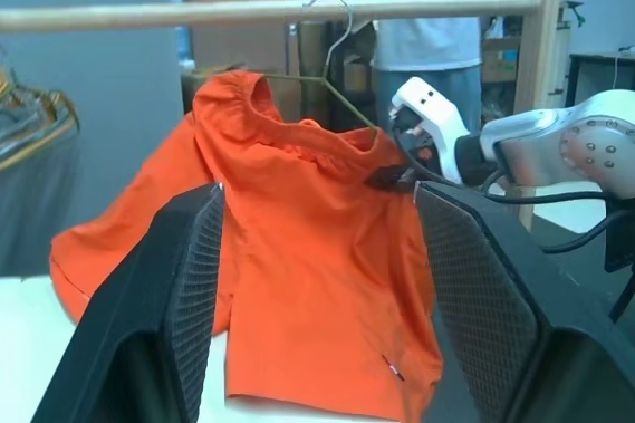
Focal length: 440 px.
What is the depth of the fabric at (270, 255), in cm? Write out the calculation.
Real span ≈ 23.8 cm
Edges: (227, 351), (328, 131)
Apparent span = √((328 - 227)² + (351 - 131)²) = 242 px
Distance = focal length × real span / apparent span = 440 × 23.8 / 242 = 43.3 cm
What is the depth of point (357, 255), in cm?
47.3
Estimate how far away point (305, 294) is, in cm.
43.9
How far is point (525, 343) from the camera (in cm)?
6.2
